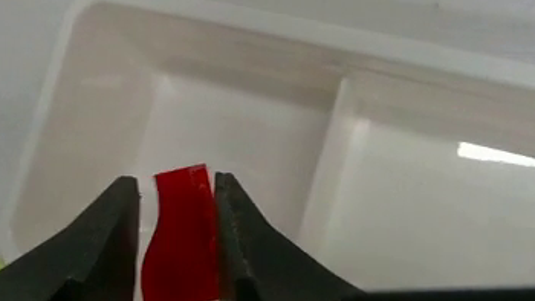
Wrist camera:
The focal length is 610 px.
the white tray at 419,165 sideways distance from gripper	8.1 cm to the right
